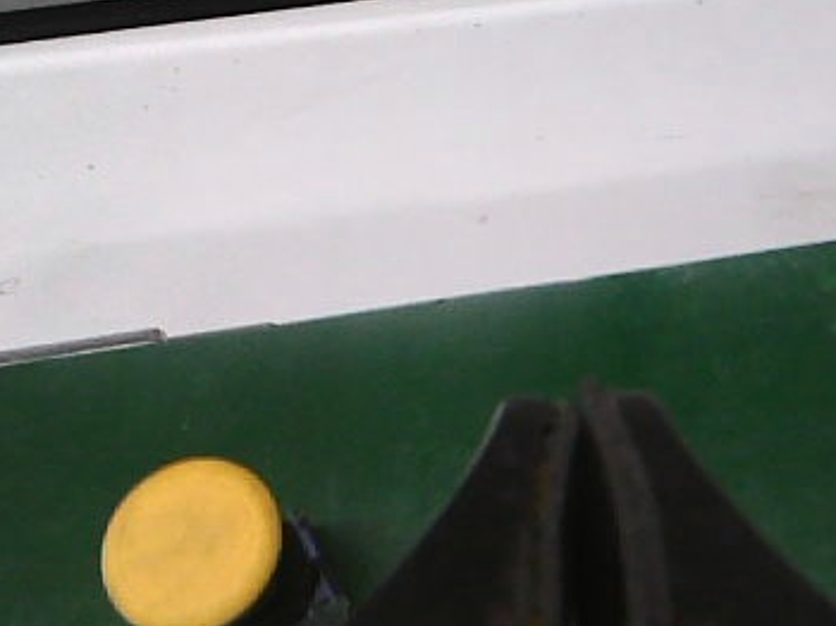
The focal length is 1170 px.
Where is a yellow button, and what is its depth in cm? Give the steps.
Position in the image: (194, 538)
Endpoints: (133, 489), (250, 606)
Apparent span = √((250 − 133)² + (606 − 489)²) = 165 px
Real span ≈ 3.9 cm
Distance = focal length × real span / apparent span = 1170 × 3.9 / 165 = 27.7 cm
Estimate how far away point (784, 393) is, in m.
0.339
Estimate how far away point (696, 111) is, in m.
0.471
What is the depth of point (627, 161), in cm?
46.0
